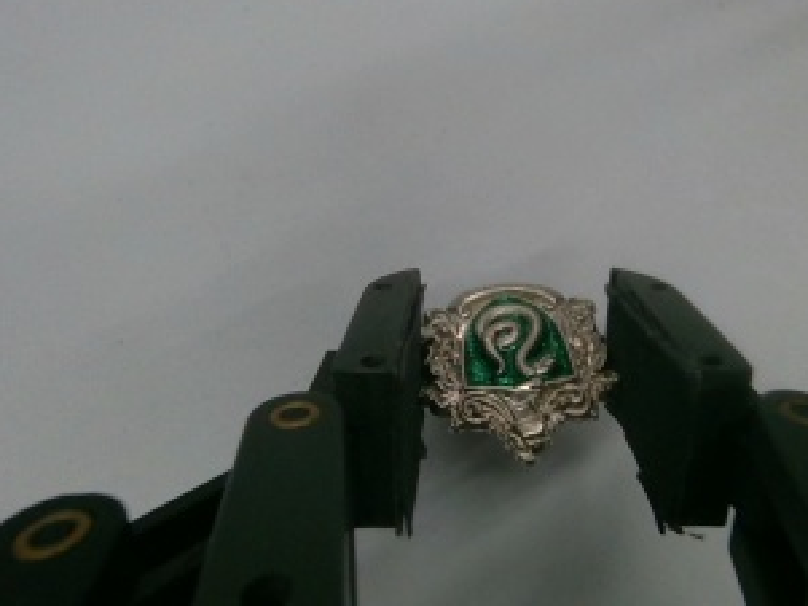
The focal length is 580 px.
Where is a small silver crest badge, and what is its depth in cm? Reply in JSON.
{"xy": [516, 347], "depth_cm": 9.3}
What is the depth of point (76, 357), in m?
0.125
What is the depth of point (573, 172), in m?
0.144
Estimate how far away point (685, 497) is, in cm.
7.3
